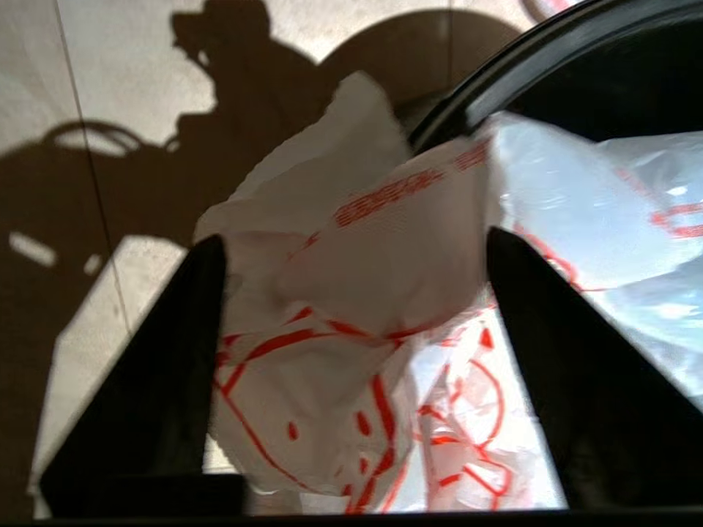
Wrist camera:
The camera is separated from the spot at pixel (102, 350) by 45.2 cm.
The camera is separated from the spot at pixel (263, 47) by 39.1 cm.
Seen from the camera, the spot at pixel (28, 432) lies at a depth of 46.7 cm.
